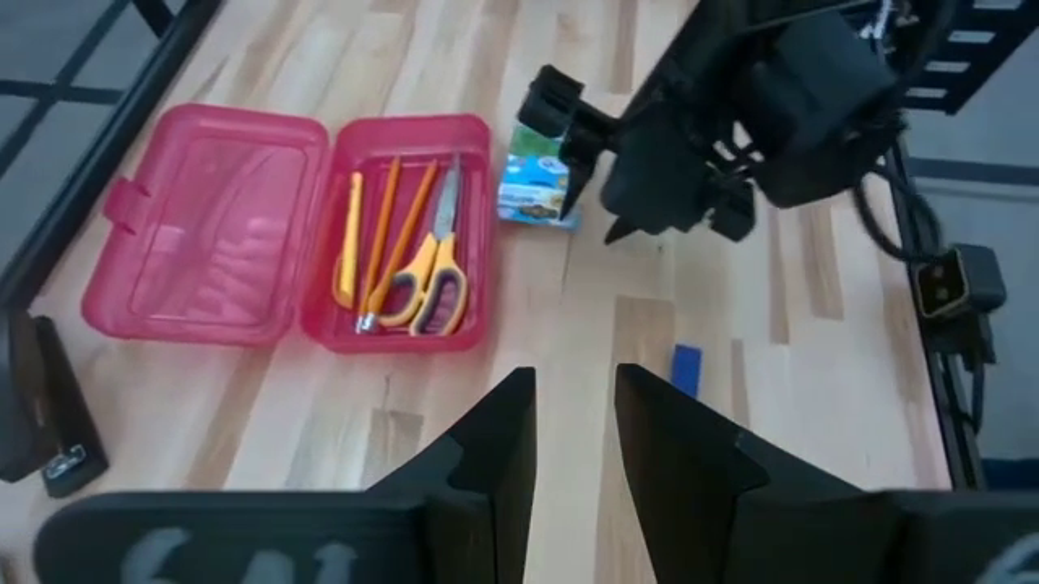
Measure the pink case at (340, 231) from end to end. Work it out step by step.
Physical size ≈ 28.9 cm
Opposite edges: (112, 222), (492, 237)
Apparent size = √((492 - 112)² + (237 - 222)²) = 380 px
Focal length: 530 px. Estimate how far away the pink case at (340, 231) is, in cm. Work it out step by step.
Depth = focal length · physical size / apparent size = 530 · 28.9 / 380 = 40.3 cm
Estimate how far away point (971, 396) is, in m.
0.37
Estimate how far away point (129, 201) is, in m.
0.40
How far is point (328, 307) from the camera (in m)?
0.42
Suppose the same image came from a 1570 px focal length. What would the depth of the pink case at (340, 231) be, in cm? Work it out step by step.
Depth = focal length · physical size / apparent size = 1570 · 28.9 / 380 = 119.4 cm
